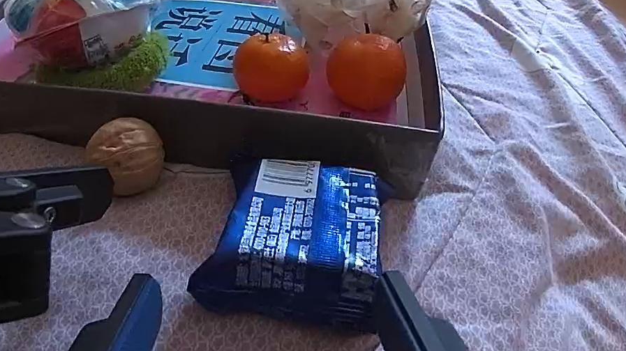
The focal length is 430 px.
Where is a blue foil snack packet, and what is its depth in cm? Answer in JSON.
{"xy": [299, 237], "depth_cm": 13.3}
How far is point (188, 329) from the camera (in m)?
0.131
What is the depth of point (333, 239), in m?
0.132
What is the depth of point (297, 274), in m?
0.125
